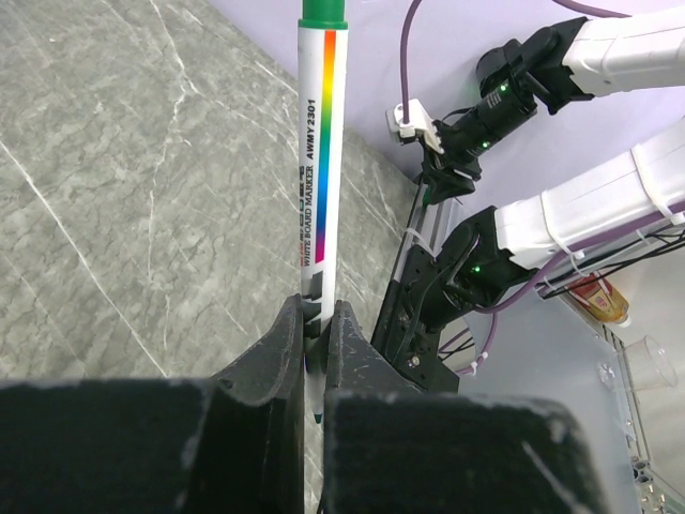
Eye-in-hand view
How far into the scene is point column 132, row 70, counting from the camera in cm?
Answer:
44.4 centimeters
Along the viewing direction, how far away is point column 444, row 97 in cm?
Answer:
63.3 centimeters
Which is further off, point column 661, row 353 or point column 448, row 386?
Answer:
point column 661, row 353
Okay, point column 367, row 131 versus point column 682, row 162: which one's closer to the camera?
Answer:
point column 682, row 162
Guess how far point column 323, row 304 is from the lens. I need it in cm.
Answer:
12.2 centimeters
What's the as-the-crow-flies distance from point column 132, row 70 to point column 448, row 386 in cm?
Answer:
49.4 centimeters
